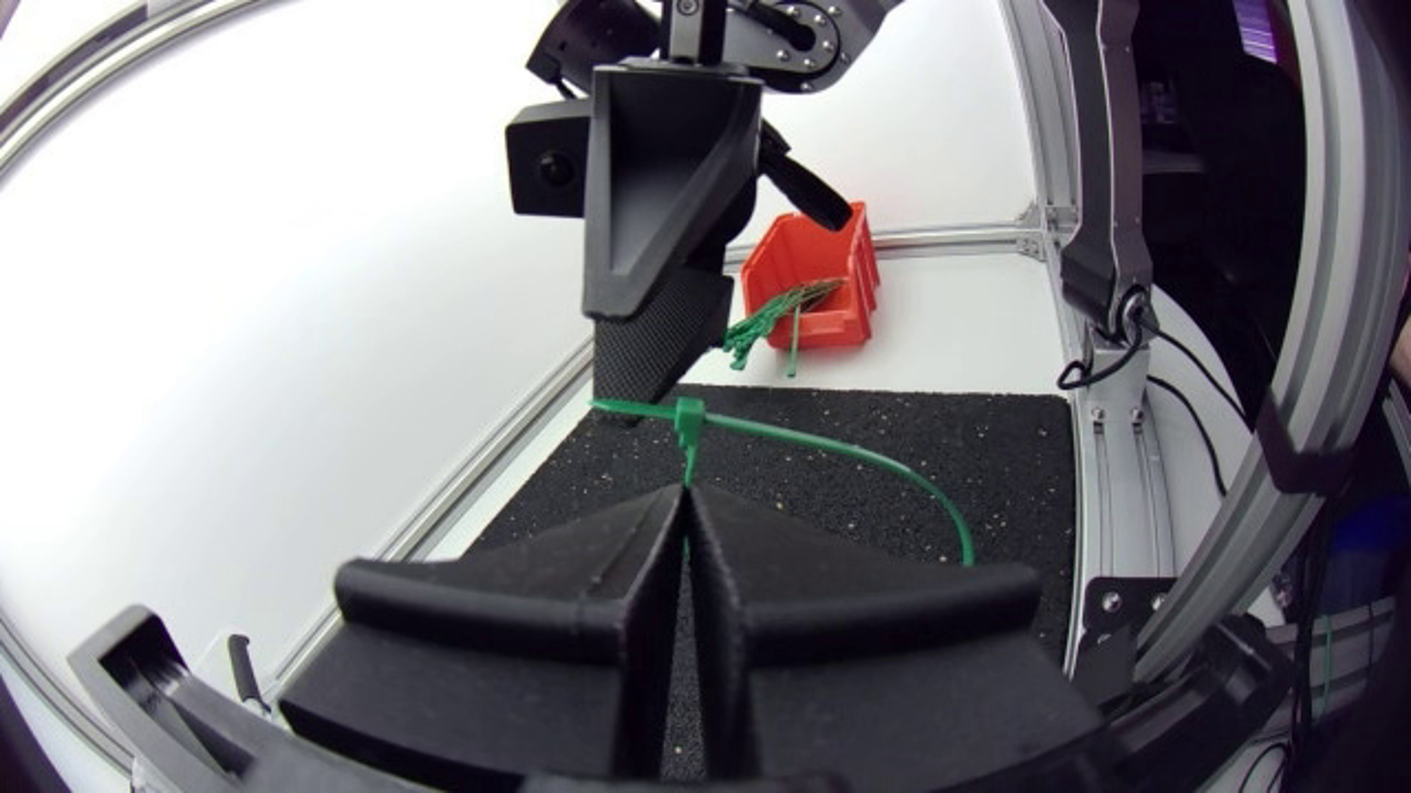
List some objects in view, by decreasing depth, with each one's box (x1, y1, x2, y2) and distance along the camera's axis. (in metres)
- red plastic bin: [741, 203, 880, 350], 0.748 m
- black foam mat: [467, 385, 1076, 780], 0.360 m

